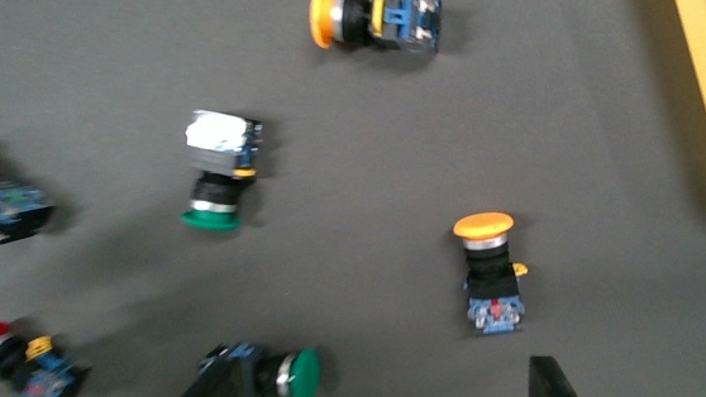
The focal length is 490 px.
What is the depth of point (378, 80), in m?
0.331
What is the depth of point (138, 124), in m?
0.350
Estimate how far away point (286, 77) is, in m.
0.336
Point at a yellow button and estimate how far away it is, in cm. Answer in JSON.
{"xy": [485, 225], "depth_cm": 31.0}
